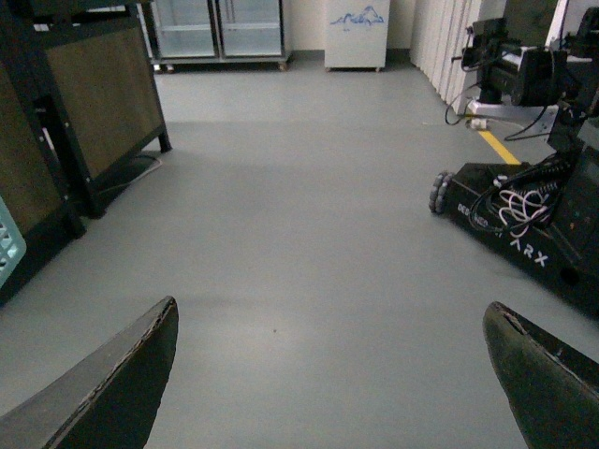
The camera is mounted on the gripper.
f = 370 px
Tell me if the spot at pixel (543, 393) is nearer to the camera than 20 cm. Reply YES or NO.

YES

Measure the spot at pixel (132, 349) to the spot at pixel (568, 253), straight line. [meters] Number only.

0.974

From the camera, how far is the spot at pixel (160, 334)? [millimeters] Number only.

86

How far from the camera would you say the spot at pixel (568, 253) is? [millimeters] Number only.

818

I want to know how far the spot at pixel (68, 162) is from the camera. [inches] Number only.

49.8

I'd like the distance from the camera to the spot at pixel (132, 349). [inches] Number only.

3.0

